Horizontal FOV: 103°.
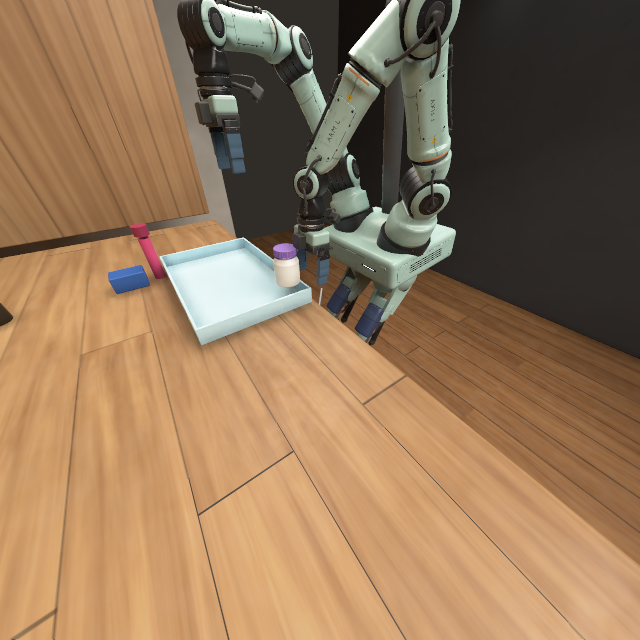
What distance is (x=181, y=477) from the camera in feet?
1.17

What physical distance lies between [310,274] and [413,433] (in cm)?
213.4

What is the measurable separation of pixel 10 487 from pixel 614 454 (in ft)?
6.17

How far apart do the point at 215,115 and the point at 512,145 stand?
1.98 m

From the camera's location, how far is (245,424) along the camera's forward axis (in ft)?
1.37

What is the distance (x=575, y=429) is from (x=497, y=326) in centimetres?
75.9

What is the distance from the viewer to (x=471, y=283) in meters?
2.19

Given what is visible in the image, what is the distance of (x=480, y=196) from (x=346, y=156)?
1.59 metres

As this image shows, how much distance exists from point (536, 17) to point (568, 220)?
110.3cm

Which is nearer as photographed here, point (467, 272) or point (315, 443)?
point (315, 443)

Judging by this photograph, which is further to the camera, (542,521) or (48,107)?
(48,107)

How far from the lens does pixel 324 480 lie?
1.150 feet

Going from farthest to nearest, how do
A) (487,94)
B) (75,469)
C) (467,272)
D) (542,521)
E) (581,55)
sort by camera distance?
(467,272)
(487,94)
(581,55)
(75,469)
(542,521)

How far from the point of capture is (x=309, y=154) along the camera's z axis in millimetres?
518

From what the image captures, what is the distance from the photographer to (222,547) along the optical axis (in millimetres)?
296

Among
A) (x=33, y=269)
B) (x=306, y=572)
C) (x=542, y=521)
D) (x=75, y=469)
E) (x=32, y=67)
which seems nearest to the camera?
(x=306, y=572)

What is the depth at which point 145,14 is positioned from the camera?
109.0 cm

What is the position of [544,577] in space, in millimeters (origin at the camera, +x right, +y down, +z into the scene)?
(243, 279, 273)

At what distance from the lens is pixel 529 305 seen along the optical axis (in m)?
1.88

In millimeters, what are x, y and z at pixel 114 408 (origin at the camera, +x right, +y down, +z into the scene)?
(-362, 156, 445)

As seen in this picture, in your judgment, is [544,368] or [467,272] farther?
[467,272]

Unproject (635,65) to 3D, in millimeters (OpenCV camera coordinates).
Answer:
(1472, -1187, 1178)

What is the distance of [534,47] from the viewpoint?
4.637 feet
